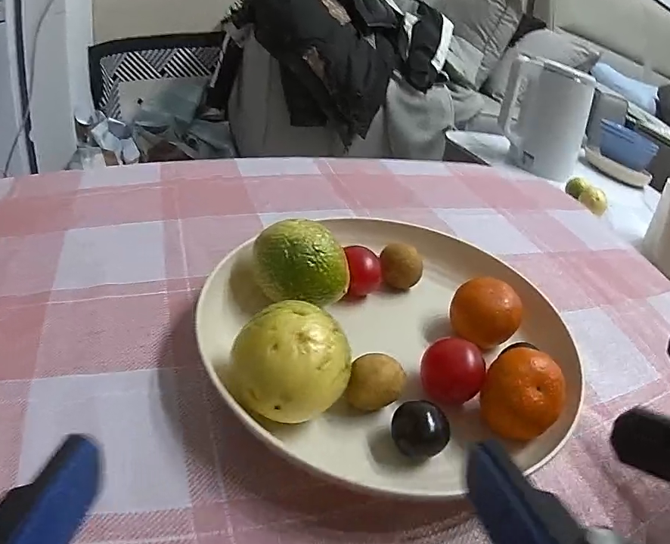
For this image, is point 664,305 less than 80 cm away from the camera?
Yes
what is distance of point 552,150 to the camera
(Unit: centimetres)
84.3
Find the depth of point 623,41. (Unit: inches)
87.2
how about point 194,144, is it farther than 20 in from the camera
Yes
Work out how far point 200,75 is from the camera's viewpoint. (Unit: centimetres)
166.6
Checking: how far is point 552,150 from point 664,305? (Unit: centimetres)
59.1
